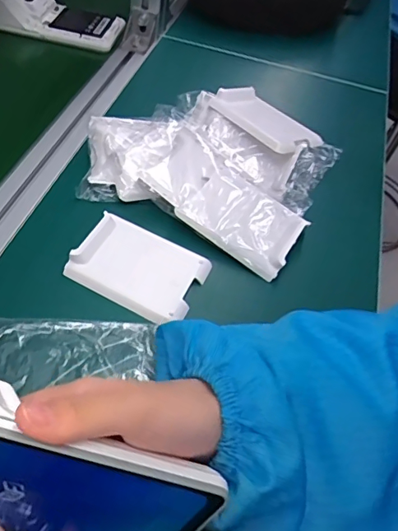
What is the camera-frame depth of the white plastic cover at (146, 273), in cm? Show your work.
Edge pixels: (70, 251), (187, 312)
True size across the view ≈ 10.7 cm
Size in the image = √((187 - 70)² + (312 - 251)²) = 132 px
Focal length ≈ 470 px
Distance = focal length × true size / size in the image = 470 × 10.7 / 132 = 38.1 cm
